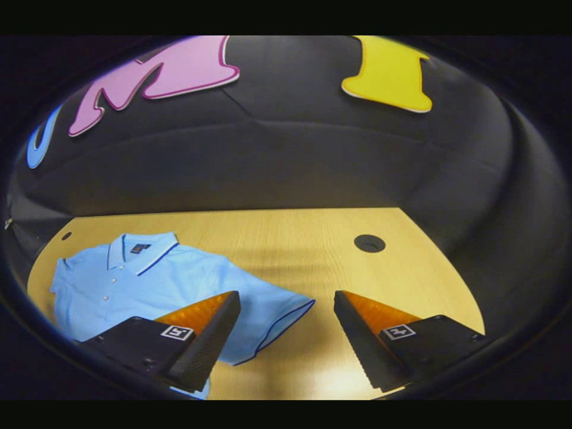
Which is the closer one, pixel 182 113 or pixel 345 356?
pixel 345 356

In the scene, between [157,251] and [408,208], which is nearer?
[157,251]

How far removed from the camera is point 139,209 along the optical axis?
387 mm

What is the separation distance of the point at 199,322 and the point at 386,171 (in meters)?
0.418

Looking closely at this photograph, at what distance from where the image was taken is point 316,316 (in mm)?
174

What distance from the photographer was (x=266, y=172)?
1.120 feet

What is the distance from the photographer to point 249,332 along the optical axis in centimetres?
15.0

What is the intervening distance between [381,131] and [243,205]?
347mm

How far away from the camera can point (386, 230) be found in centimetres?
32.3

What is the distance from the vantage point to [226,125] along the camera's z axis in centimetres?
25.3

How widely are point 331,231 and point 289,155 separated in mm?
176

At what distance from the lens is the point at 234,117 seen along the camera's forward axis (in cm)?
24.2

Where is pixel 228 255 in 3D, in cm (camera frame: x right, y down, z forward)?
(-9.3, 7.4, 27.6)

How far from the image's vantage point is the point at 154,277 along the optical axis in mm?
212

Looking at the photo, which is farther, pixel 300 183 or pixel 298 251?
pixel 300 183

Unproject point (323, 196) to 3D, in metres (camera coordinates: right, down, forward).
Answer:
(0.084, -0.047, 0.395)

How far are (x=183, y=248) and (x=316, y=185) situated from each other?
29.8cm

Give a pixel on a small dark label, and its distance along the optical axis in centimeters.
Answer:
[140, 248], 26.7 centimeters
